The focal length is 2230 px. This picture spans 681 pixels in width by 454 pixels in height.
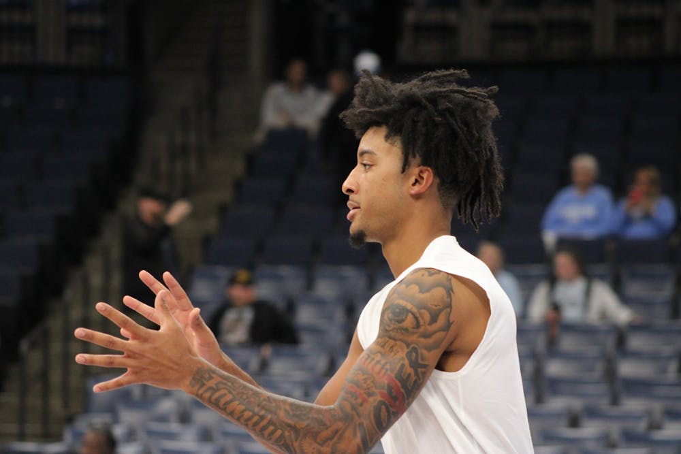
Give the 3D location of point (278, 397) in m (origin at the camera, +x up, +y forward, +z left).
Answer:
(-0.35, 4.52, 0.13)

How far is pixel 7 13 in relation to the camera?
94.4ft

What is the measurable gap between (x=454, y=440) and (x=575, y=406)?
915 cm

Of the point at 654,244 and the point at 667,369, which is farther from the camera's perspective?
the point at 654,244

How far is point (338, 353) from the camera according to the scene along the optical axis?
1524cm

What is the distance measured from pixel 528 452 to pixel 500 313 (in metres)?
0.32

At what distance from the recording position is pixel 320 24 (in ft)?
95.8

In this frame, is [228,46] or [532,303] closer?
[532,303]

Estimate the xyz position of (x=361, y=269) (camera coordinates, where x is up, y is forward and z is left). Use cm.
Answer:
(-35, 1839, -18)

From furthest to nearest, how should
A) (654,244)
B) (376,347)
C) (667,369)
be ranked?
(654,244) > (667,369) > (376,347)

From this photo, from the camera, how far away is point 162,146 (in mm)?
25000

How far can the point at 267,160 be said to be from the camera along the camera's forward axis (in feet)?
71.2

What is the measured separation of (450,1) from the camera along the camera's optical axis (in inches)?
1133

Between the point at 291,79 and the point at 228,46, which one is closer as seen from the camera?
the point at 291,79

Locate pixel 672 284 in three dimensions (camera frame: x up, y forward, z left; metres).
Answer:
(-0.44, 16.87, -2.52)

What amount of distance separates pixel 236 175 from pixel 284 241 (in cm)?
572

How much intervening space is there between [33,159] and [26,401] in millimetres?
4339

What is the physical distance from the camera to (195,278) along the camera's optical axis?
1837cm

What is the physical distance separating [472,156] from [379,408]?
72 centimetres

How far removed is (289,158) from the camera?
2178cm

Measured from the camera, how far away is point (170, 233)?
18812 millimetres

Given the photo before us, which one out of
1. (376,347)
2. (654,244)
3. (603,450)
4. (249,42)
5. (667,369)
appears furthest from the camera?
(249,42)

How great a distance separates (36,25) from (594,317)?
1368cm
